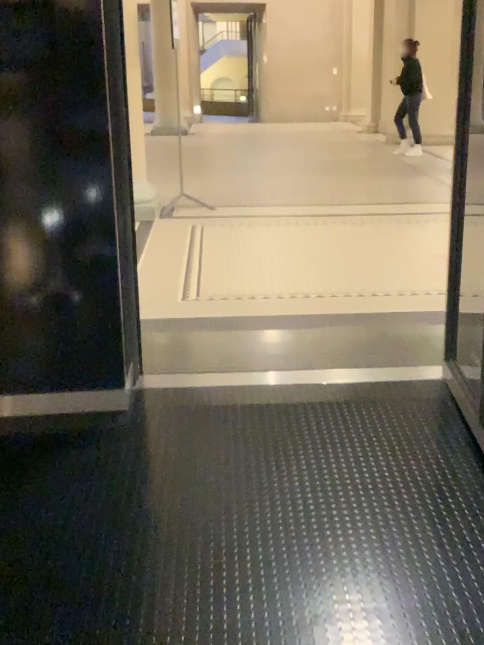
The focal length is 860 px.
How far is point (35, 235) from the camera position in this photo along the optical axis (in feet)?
10.4

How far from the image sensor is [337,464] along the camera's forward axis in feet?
9.78

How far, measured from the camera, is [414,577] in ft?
7.78

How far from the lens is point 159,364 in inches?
155

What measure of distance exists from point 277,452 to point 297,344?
117 centimetres

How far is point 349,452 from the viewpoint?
306cm

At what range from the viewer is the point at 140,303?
4.69 m

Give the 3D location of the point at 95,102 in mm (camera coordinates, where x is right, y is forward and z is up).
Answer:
(-541, 3208, 817)

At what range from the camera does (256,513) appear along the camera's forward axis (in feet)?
8.85

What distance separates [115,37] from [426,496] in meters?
2.04

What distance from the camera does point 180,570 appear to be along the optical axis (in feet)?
8.02

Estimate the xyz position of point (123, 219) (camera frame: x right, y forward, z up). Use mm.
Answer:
(-476, 3508, 419)

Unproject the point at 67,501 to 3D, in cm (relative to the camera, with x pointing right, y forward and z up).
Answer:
(-55, 281, -57)

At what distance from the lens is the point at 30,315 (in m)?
3.25

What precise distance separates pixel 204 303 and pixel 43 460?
1821mm
